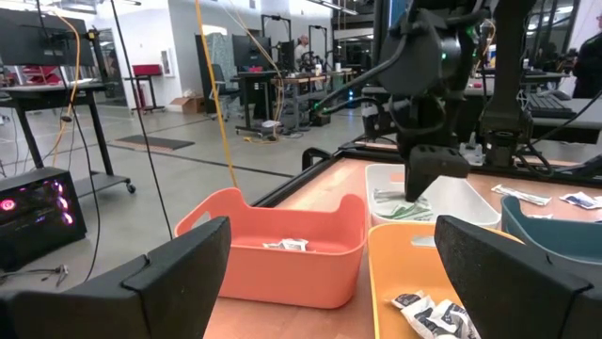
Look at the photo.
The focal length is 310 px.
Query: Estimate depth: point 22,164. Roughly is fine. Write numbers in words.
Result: two hundred seventy-seven centimetres
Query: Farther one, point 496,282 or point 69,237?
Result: point 69,237
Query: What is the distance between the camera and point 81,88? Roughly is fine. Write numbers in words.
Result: two hundred one centimetres
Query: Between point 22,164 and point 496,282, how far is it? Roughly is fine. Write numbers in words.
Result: three hundred seventy-seven centimetres
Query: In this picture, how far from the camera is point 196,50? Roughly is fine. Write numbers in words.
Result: four hundred eighty-one centimetres
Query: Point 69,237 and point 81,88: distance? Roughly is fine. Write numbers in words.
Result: ninety-seven centimetres
